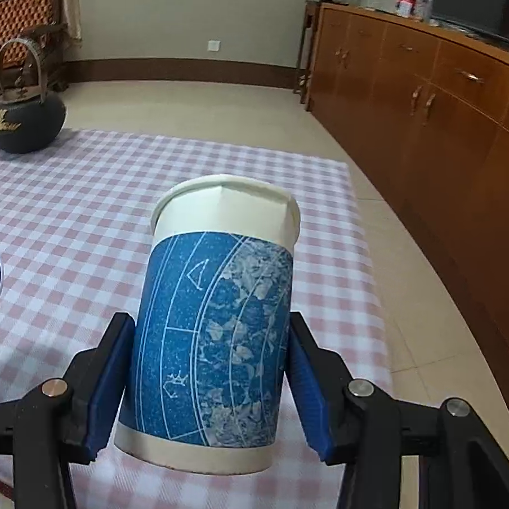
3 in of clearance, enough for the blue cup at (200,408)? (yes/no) Yes.
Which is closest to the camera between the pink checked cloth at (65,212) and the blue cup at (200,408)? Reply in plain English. The blue cup is closest.
